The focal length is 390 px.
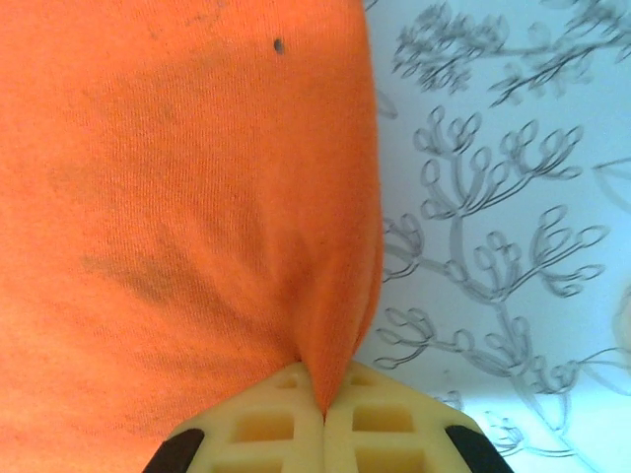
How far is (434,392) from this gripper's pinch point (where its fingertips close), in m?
0.029

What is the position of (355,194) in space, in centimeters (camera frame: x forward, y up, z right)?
(8.7, 0.9, 0.8)

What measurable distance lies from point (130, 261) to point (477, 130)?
0.089m

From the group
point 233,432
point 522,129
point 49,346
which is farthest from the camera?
point 49,346

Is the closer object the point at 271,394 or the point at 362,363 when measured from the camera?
the point at 271,394

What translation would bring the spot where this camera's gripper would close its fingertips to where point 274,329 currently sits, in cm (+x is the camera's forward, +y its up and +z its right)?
(0.4, 1.2, -1.2)

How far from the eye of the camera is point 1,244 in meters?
0.102

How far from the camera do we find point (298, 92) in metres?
0.086

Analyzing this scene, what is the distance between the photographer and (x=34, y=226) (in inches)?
3.94

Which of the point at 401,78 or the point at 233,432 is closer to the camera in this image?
the point at 233,432

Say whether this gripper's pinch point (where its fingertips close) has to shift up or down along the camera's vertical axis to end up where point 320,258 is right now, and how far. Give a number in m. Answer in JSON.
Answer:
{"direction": "up", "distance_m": 0.030}

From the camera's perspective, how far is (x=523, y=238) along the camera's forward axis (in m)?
0.088

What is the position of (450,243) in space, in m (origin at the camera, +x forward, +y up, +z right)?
(0.090, -0.002, 0.031)

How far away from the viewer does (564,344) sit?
0.298ft

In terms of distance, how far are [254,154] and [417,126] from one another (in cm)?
3.8

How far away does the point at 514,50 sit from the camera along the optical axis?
3.20 inches

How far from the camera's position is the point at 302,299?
92 mm

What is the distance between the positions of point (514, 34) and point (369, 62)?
31 millimetres

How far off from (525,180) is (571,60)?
2.6cm

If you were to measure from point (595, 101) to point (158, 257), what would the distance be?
4.17 inches

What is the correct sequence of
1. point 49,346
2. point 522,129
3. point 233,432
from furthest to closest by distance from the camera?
1. point 49,346
2. point 522,129
3. point 233,432

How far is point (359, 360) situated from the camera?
3.89 inches

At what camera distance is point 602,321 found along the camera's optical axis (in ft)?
0.291

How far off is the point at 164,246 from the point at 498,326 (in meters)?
0.084

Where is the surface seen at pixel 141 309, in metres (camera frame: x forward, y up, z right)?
(0.099, -0.019, -0.046)

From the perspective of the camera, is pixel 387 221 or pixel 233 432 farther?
pixel 387 221

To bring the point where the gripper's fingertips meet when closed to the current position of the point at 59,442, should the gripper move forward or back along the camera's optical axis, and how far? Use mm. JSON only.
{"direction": "forward", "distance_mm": 22}
